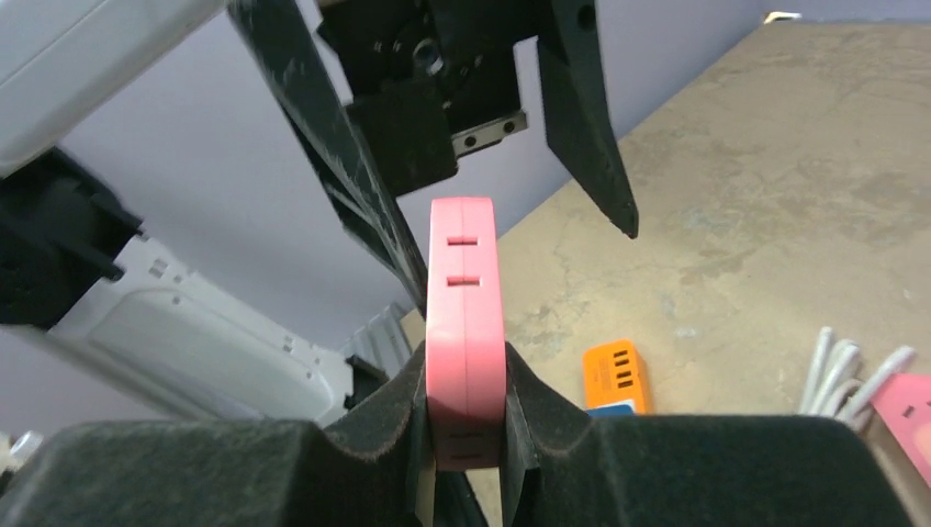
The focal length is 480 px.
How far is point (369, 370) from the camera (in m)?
0.434
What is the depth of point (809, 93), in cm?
54.9
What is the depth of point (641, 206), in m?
0.580
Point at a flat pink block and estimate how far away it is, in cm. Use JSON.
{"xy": [463, 296], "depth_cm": 10.4}
